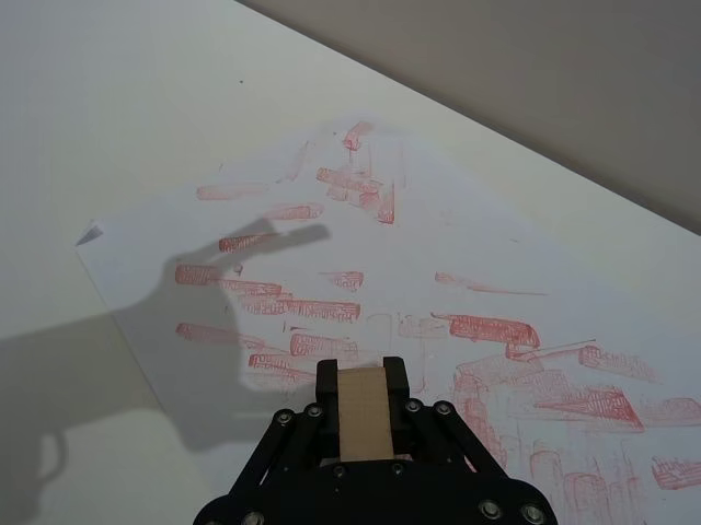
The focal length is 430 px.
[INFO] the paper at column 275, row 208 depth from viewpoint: 0.252 meters
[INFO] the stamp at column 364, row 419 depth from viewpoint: 0.145 meters
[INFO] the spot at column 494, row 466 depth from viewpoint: 0.122 meters
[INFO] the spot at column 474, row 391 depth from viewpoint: 0.190 meters
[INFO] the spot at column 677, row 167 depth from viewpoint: 0.244 meters
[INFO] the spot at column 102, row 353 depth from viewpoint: 0.196 meters
